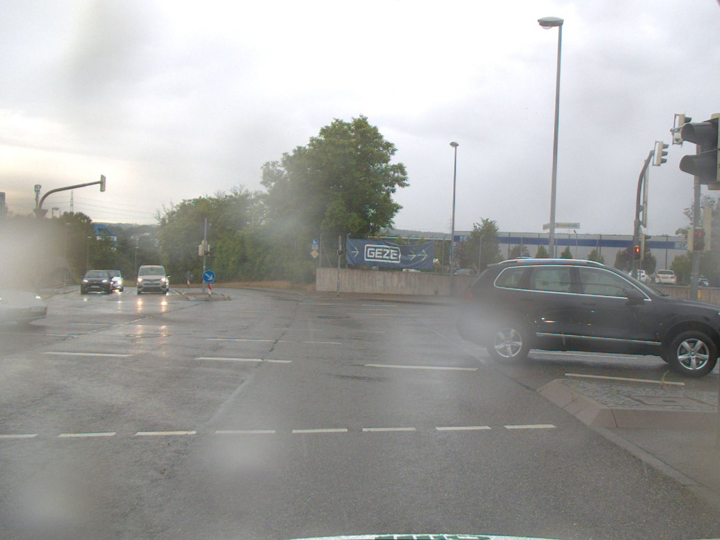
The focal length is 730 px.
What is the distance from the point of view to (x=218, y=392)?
9028 millimetres

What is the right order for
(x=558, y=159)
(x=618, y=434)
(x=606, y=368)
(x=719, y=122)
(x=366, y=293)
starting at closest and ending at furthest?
(x=719, y=122) → (x=618, y=434) → (x=606, y=368) → (x=558, y=159) → (x=366, y=293)

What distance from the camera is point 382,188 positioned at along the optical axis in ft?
159

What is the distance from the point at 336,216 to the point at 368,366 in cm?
3678

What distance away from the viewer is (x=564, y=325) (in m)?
11.8

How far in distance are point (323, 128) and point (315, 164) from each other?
244 centimetres

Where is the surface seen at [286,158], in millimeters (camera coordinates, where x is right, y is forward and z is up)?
(-5788, 57673, 8412)

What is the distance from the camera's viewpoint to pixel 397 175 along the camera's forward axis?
50.5m

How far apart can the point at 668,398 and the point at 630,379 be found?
2.24 m

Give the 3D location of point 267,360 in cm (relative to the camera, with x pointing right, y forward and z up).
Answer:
(-155, 1232, -145)

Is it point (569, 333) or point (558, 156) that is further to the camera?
point (558, 156)

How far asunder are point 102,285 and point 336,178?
681 inches

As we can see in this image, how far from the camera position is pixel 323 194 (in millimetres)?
53451

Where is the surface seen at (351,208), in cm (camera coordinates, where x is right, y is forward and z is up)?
(-60, 5067, 407)

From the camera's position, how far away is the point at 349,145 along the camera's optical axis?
4690 cm

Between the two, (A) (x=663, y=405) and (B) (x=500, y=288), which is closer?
(A) (x=663, y=405)

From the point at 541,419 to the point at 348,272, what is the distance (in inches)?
1498

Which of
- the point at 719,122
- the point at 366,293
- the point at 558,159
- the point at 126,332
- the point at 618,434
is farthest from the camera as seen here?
the point at 366,293

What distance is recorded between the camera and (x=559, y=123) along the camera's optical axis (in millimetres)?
19537

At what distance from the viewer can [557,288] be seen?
11.9 metres

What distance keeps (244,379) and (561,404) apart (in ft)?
14.2

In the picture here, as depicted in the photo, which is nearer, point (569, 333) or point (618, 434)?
point (618, 434)

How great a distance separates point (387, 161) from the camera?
52251 mm
